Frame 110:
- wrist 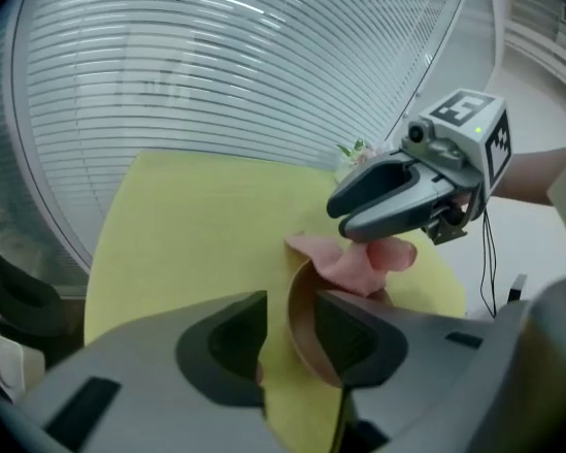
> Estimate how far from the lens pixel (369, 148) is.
35.6 centimeters
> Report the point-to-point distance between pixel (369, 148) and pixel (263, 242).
37.8 centimeters
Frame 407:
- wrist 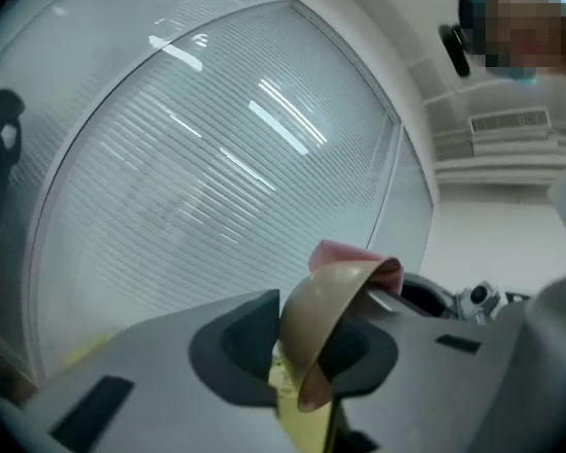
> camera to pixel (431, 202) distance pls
119.9 centimeters
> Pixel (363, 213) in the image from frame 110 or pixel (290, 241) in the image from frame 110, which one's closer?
pixel (363, 213) in the image from frame 110
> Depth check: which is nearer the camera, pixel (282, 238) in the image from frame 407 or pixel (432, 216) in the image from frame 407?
pixel (282, 238) in the image from frame 407
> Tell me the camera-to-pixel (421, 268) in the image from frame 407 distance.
114.5 centimeters
